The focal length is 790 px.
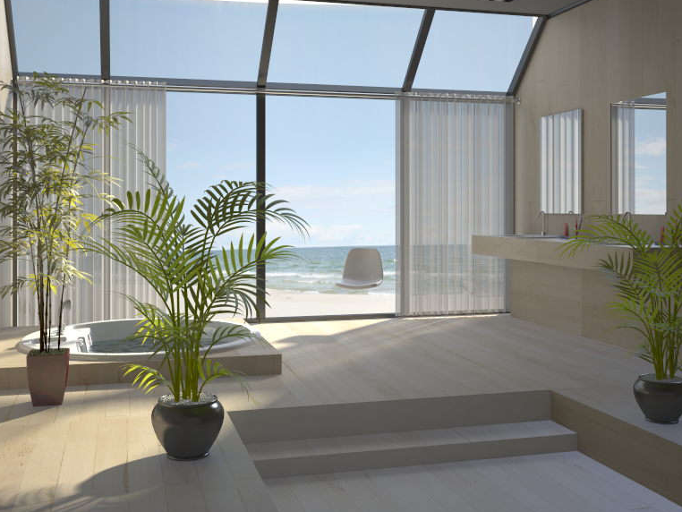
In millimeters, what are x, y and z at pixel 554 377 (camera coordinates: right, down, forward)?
(1298, 734, 4891)

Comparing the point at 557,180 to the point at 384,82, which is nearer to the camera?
the point at 557,180

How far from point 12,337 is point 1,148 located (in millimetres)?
1416

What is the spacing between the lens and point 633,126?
591 cm

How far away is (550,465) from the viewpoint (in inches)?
161

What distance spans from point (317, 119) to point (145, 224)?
48.4 feet

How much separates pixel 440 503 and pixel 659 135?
133 inches

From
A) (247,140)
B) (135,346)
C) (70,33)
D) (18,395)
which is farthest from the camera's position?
(247,140)

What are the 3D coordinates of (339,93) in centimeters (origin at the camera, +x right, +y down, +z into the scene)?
(-1, -146, 706)

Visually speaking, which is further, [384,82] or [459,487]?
[384,82]

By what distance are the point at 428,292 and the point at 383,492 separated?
12.6ft

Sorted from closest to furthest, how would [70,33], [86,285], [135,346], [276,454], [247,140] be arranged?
[276,454] → [135,346] → [86,285] → [70,33] → [247,140]

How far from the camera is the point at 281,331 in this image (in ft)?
21.8

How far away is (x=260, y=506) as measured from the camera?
2804 mm

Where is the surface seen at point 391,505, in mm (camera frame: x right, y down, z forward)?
(220, 1083, 3534)

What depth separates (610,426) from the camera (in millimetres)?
4011

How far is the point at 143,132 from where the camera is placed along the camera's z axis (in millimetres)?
6648

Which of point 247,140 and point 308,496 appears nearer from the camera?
point 308,496

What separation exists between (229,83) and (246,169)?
408 inches

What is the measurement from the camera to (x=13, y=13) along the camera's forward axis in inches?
599

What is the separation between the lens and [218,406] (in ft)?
10.9

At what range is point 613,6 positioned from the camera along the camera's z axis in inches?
239

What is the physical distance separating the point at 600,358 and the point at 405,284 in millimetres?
2262
